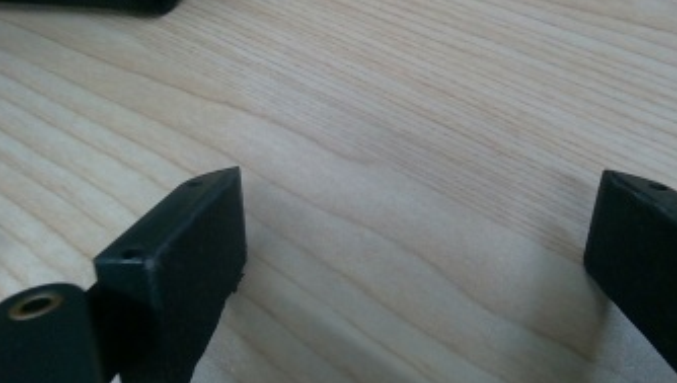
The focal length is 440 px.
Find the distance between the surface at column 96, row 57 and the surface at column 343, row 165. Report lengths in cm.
8.4 cm

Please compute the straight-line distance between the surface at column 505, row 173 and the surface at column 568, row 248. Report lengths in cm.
2.3 cm

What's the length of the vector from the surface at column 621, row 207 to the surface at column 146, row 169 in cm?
10.8 cm

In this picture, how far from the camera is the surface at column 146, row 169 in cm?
11.6 cm

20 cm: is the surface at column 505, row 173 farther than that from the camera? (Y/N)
N

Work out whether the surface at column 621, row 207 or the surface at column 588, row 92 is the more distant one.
the surface at column 588, row 92

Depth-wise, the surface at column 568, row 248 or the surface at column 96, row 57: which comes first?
the surface at column 568, row 248

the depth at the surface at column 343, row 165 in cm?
11.2 cm

